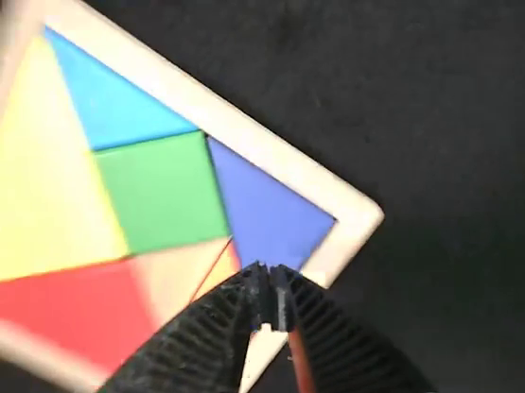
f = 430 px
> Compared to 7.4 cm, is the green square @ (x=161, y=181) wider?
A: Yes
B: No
B: No
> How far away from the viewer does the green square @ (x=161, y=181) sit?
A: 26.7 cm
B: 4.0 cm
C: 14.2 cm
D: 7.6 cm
C: 14.2 cm
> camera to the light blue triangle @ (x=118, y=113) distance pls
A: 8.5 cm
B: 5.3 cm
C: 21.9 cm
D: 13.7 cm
D: 13.7 cm
